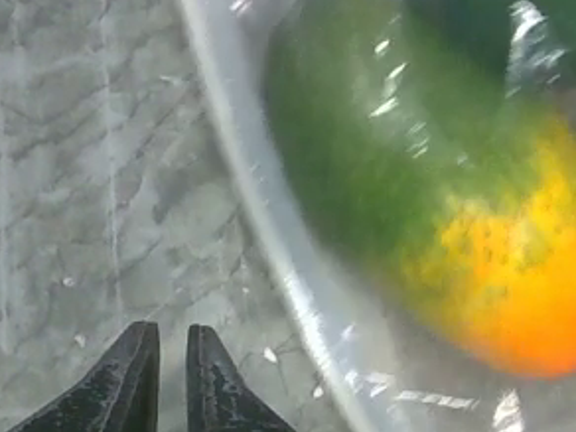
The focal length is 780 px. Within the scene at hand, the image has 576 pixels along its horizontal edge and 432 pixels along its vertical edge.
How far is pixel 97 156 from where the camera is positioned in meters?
0.20

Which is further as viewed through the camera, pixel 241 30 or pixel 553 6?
pixel 241 30

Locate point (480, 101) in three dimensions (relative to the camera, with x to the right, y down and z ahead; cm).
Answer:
(4.3, -2.6, 18.3)

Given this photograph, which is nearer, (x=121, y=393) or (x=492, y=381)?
(x=121, y=393)

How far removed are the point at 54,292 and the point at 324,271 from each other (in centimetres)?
7.7

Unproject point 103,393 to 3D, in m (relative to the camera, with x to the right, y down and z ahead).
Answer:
(-0.026, 0.025, 0.107)

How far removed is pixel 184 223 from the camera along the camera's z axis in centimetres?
20.8

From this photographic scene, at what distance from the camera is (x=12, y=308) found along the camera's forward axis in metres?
0.18

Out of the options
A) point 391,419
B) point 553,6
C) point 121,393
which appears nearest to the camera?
point 121,393

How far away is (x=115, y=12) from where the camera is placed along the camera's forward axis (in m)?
0.21

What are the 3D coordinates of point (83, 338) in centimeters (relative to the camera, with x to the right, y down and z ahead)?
(-5.1, 3.1, 18.9)

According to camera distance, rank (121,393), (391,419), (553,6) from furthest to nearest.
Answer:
(391,419) → (553,6) → (121,393)

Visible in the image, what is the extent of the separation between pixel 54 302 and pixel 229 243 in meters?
0.05

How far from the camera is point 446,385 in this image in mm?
234

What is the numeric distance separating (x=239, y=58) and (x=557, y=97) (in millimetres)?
86

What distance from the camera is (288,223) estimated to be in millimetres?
222

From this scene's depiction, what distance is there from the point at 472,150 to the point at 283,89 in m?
0.05

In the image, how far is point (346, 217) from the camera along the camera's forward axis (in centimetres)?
18.5

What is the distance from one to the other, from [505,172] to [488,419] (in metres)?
0.09

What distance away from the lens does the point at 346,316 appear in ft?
0.73

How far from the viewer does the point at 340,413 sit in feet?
0.71

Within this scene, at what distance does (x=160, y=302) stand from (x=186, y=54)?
7.1 centimetres
